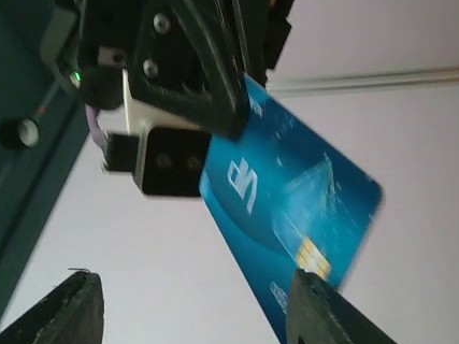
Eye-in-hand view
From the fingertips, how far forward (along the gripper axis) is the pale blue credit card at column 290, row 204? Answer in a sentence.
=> Along the tool axis, the pale blue credit card at column 290, row 204 sits beyond the tool tip by 2.5 centimetres.
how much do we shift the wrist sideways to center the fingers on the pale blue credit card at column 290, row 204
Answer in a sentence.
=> The TCP must translate sideways to align with the pale blue credit card at column 290, row 204, by 2.5 centimetres to the right.
